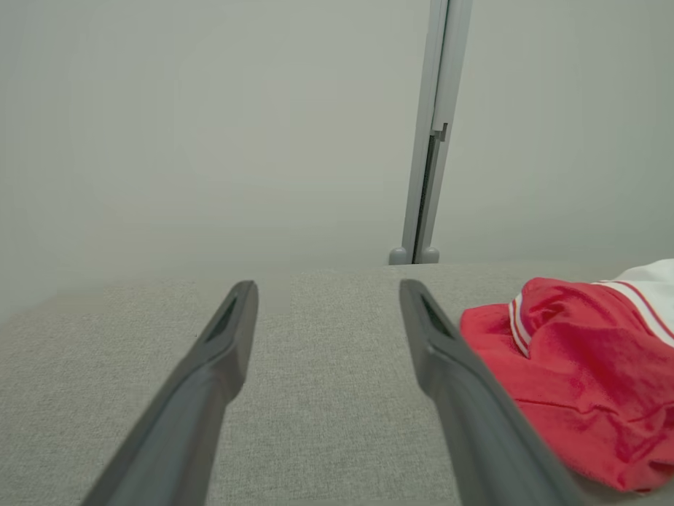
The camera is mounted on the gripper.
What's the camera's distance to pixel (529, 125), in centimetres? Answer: 70.5 cm
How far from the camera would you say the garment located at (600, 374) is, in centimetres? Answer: 22.1 cm
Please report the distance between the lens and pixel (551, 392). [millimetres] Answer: 211 mm
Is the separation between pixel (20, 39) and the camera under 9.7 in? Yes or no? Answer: no
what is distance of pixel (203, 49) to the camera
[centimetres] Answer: 59.6 cm
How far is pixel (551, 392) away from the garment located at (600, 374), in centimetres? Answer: 4.0 cm
